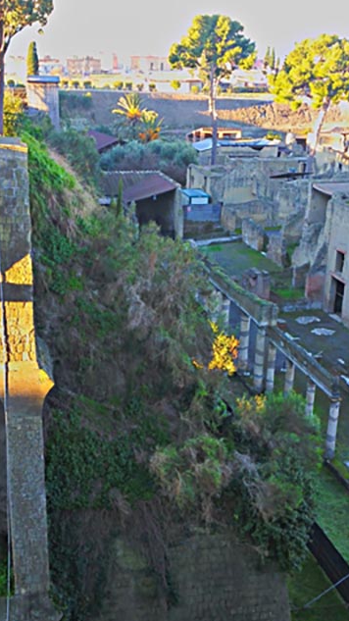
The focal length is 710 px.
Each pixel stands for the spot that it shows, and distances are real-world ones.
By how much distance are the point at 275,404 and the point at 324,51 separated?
39.8 m

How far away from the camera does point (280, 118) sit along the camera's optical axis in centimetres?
7654

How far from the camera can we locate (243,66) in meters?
55.3

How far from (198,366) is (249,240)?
24.2 meters

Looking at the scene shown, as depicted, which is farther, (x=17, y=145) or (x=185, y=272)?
(x=185, y=272)

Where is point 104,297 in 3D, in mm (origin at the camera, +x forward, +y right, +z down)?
(14693, -1445, -257)

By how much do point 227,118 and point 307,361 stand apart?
56.3 m

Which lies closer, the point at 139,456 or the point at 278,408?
the point at 139,456

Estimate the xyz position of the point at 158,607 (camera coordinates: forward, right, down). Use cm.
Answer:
(1205, -28, 516)

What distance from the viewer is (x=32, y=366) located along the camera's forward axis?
11.2 m

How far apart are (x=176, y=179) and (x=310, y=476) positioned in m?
38.1

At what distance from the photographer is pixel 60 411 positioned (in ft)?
41.3

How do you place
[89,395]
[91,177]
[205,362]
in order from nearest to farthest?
[89,395] → [205,362] → [91,177]

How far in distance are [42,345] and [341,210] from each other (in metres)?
19.0

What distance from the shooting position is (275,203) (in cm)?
4109

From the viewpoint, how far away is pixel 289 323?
28.3 metres

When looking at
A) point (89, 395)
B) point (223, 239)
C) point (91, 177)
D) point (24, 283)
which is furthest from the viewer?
point (223, 239)

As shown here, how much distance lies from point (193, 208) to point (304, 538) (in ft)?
105

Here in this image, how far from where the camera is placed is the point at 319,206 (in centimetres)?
3349

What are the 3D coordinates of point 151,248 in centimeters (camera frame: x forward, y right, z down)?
(1749, -56, -150)

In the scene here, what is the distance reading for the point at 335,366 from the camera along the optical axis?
2431 centimetres

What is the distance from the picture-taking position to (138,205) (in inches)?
1397
